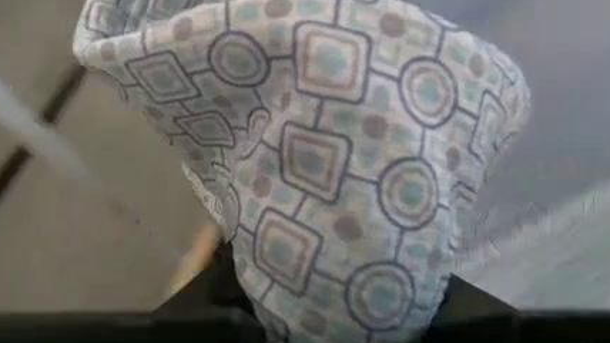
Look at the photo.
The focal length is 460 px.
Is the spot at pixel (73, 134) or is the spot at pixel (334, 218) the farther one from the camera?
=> spot at pixel (73, 134)
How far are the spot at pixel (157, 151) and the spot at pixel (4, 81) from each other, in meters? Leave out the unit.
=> 0.66
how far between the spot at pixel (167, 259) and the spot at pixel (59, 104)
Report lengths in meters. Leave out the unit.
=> 0.69
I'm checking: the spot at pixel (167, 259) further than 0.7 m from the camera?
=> Yes
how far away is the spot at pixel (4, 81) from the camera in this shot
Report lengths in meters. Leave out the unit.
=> 1.53
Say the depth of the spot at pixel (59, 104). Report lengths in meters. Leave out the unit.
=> 1.49
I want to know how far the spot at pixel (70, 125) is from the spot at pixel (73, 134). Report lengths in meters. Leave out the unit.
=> 0.04
